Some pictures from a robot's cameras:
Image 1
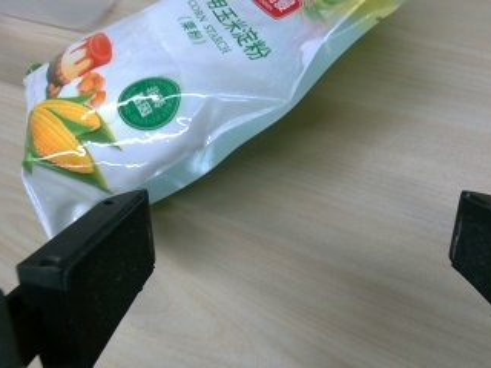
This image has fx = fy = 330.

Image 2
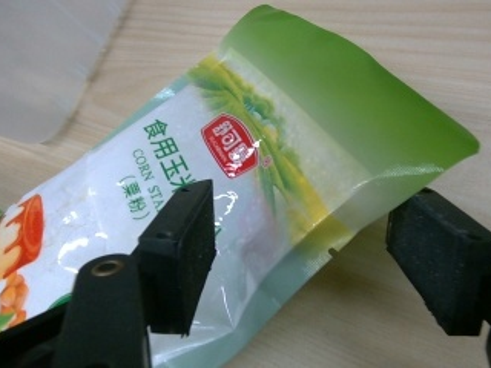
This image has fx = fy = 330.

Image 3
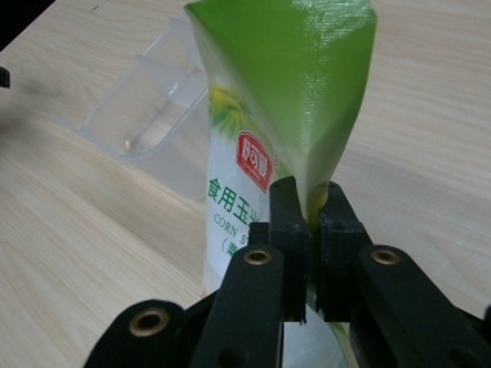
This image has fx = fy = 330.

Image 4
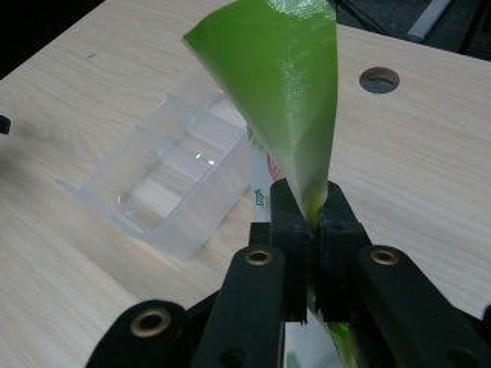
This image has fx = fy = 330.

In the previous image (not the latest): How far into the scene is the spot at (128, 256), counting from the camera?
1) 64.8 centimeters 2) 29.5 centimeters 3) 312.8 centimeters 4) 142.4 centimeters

2) 29.5 centimeters

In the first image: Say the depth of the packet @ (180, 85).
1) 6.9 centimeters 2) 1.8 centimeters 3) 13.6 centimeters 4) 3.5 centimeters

3) 13.6 centimeters

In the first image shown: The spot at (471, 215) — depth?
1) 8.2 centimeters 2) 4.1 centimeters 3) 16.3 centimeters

1) 8.2 centimeters

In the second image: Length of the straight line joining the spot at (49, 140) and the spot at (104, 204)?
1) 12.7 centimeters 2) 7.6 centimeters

1) 12.7 centimeters

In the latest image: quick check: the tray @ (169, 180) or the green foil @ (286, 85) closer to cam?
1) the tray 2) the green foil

2) the green foil

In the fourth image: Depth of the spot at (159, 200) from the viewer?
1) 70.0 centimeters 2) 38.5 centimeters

2) 38.5 centimeters

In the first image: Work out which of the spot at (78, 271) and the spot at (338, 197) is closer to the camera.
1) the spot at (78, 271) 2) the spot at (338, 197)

1) the spot at (78, 271)

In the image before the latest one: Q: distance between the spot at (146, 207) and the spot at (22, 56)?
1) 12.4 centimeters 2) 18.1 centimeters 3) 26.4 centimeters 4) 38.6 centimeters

4) 38.6 centimeters

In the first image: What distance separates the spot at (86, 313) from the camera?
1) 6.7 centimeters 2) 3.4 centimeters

1) 6.7 centimeters

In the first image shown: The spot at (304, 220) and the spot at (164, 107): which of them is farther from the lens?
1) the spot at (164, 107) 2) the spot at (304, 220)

2) the spot at (304, 220)

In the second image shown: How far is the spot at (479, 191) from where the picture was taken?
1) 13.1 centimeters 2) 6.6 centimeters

1) 13.1 centimeters

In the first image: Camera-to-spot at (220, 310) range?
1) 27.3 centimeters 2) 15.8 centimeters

2) 15.8 centimeters

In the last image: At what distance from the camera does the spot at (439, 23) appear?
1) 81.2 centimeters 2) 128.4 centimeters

2) 128.4 centimeters

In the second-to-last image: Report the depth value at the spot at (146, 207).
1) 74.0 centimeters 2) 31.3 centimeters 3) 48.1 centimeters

2) 31.3 centimeters

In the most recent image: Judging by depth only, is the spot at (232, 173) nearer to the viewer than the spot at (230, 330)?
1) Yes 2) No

2) No

